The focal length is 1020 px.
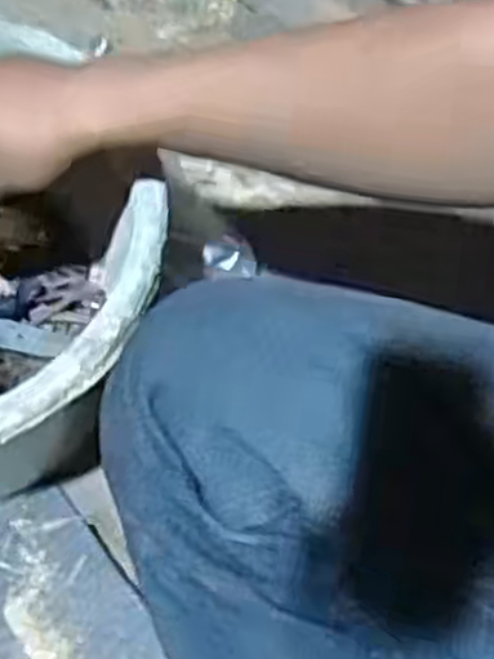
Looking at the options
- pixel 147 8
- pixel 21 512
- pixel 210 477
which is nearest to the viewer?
pixel 210 477

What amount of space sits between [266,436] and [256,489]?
0.89 inches

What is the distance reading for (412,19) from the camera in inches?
16.59

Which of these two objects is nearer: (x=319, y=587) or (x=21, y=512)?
(x=319, y=587)

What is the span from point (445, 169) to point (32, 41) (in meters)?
0.291

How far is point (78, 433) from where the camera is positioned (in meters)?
0.665

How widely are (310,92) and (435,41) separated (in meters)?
0.055

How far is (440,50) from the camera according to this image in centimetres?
40.8

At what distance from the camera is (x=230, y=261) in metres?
0.695

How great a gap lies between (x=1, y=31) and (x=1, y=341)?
0.680 feet

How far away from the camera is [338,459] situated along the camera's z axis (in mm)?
449

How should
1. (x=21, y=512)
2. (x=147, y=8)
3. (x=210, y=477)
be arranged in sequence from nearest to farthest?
(x=210, y=477), (x=21, y=512), (x=147, y=8)

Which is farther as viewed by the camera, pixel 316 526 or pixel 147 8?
pixel 147 8

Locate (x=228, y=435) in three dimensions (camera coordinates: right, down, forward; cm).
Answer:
(-0.9, 4.4, 44.5)

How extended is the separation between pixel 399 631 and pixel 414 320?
13.8 centimetres

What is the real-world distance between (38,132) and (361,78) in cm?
15.8

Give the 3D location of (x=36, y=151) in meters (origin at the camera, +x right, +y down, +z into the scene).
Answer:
(-0.102, -0.087, 0.481)

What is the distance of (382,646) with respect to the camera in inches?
18.31

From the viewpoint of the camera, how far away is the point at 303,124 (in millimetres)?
433

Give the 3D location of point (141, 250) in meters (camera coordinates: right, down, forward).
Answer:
(-0.055, -0.041, 0.520)

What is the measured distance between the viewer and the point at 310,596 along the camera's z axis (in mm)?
458

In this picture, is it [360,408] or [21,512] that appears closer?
[360,408]

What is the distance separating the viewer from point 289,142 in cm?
43.8
